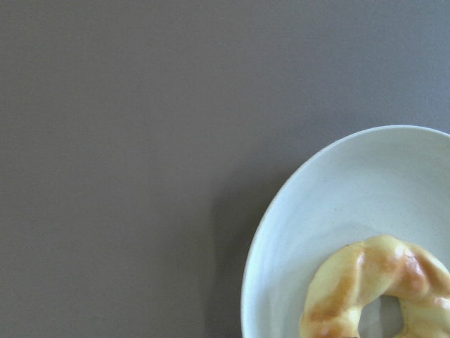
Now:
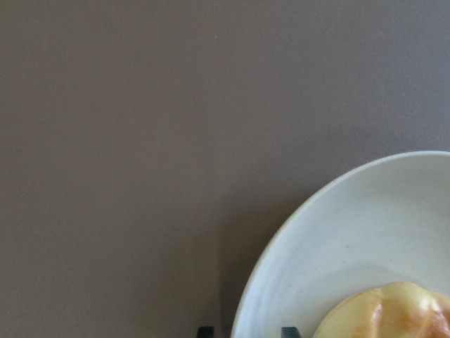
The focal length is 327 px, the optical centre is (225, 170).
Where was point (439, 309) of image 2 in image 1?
[411, 254]
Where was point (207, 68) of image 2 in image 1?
[214, 68]
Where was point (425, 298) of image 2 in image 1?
[399, 245]
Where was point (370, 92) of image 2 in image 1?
[348, 82]
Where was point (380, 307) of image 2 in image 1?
[363, 254]
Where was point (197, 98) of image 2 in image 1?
[207, 93]
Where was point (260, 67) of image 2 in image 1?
[257, 66]
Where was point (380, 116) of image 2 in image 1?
[357, 102]
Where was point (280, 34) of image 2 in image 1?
[271, 39]
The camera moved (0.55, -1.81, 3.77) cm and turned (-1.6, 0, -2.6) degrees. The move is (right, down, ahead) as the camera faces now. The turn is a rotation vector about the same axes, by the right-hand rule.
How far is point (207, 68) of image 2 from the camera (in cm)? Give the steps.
In image 1: (214, 68)
Lens distortion: small
With the camera's turn undone = (214, 68) rotated by (1.6, 0, 2.6) degrees = (219, 57)
Disparity in x = 219 - 207 = 12 px
Pixels from centre = 219 - 225 = -6 px
Depth = (focal length * move right - pixels from centre * move ahead) / disparity = (327 * 0.55 - (-6) * 3.77) / 12 = (179.85 - (-22.62)) / 12 = 202.47 / 12 = 16.9 cm
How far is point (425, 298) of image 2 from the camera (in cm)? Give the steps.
In image 1: (399, 245)
Lens distortion: small
With the camera's turn undone = (399, 245) rotated by (1.6, 0, 2.6) degrees = (395, 243)
Disparity in y = 243 - 298 = -55 px
Pixels from centre = 243 - 170 = 73 px
Depth = (focal length * move down - pixels from centre * move ahead) / disparity = (327 * (-1.81) - 73 * 3.77) / (-55) = (-591.87 - 275.21) / (-55) = -867.08 / (-55) = 15.8 cm
